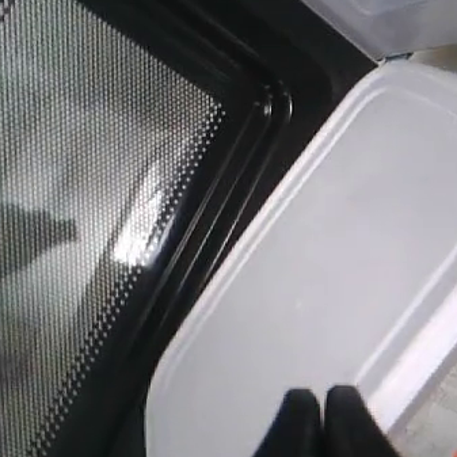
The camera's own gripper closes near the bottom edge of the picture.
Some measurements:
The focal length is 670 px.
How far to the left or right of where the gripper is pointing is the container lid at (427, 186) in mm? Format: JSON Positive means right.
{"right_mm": 36}
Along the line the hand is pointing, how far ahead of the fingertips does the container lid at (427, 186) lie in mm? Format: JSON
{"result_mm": 106}
